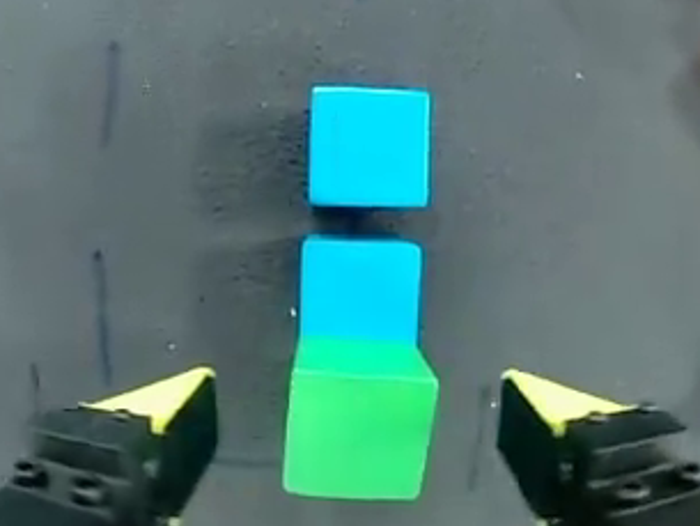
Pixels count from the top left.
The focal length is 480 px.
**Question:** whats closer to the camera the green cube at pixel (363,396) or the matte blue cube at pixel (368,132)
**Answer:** the green cube

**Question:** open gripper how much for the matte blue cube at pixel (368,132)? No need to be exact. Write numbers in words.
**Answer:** thirty millimetres

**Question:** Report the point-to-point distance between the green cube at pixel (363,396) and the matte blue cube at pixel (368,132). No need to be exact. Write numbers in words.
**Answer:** sixty-four millimetres

